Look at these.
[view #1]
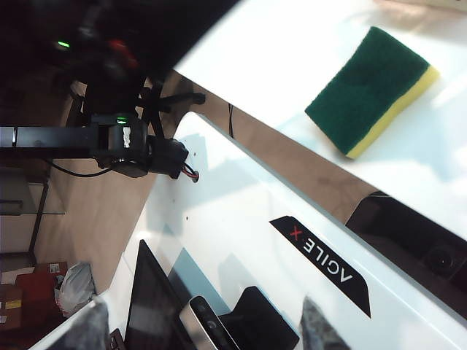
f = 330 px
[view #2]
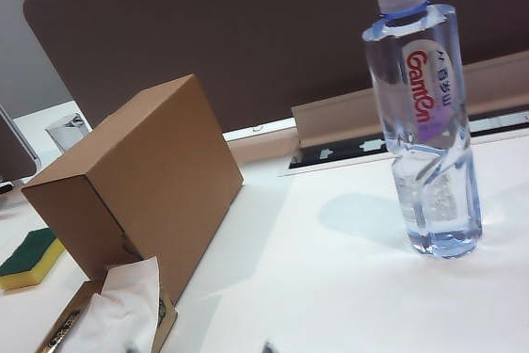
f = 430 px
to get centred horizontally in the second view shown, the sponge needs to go right.
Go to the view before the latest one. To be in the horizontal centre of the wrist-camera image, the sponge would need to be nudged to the left.
